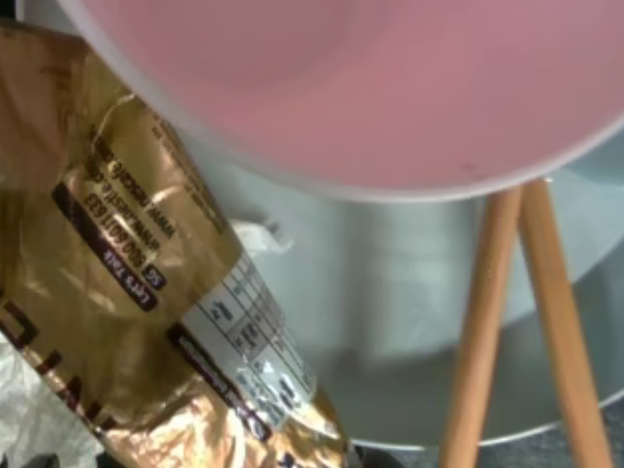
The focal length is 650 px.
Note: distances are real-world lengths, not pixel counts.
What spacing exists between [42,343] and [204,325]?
26 millimetres

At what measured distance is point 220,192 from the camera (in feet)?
0.492

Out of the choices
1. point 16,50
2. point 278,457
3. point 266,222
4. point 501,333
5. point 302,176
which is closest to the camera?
point 302,176

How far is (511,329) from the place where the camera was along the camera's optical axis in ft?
0.580

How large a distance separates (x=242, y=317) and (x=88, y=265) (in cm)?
2.7

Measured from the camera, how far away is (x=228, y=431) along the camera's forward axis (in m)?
0.108

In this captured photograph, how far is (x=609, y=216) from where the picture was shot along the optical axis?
18.3 centimetres

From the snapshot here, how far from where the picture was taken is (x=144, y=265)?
0.099 metres

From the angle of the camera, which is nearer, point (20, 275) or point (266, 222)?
point (20, 275)

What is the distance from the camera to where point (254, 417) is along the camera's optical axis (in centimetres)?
11.0

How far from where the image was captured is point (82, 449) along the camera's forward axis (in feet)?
0.408

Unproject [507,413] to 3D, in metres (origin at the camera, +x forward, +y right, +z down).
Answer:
(0.167, 0.047, 0.044)

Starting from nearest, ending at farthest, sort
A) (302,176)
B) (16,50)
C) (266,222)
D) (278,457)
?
(302,176)
(16,50)
(278,457)
(266,222)

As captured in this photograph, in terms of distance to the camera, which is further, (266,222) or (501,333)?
(501,333)

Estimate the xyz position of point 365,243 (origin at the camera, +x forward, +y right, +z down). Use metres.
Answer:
(0.164, 0.013, 0.003)

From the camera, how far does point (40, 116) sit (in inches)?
3.54

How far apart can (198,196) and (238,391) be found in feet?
0.110

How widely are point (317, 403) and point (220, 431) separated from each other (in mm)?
20

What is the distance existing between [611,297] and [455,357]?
0.146ft

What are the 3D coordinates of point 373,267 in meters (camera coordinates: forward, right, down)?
(0.165, 0.015, 0.009)

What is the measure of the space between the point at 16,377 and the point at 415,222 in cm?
10.1

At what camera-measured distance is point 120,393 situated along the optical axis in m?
0.100

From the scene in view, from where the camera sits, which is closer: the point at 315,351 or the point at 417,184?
the point at 417,184
